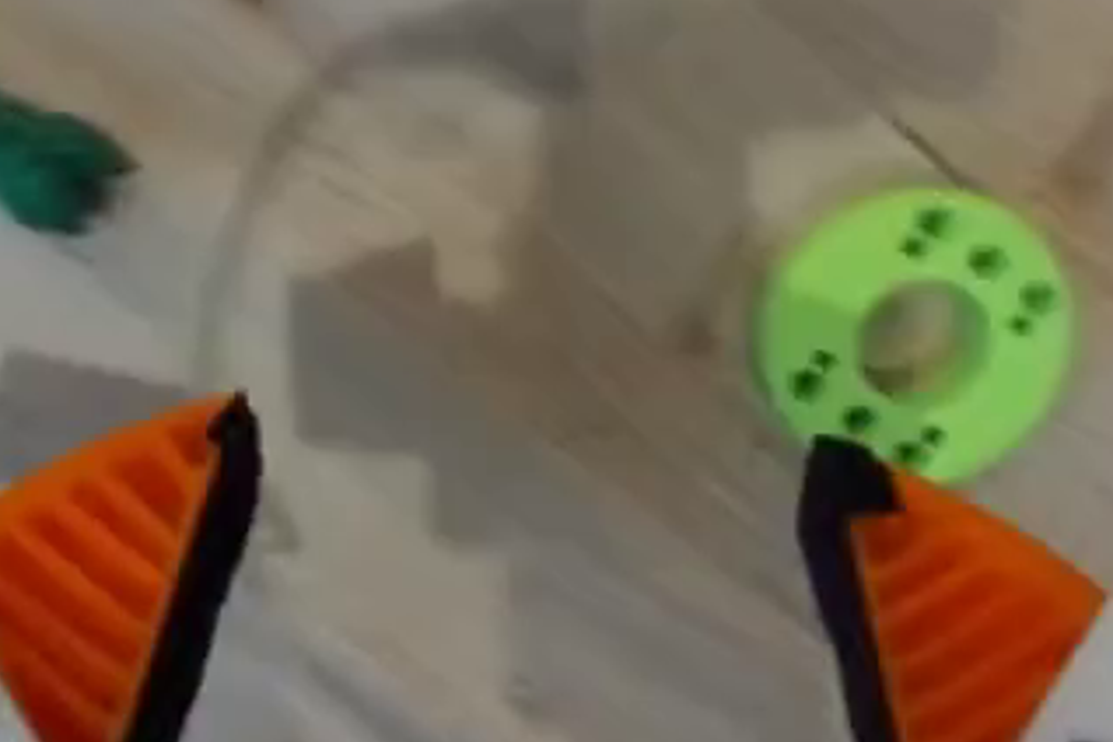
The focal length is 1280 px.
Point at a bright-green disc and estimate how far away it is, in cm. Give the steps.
Position in the image: (925, 243)
Edges: (772, 279), (1066, 371)
Size in the image = √((1066 − 772)² + (371 − 279)²) = 308 px
Real size ≈ 8.9 cm
Distance = focal length × real size ÷ size in the image = 1280 × 8.9 ÷ 308 = 37.0 cm
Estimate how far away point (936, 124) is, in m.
0.37
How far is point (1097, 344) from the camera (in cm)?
38.5
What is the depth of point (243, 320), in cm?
38.3
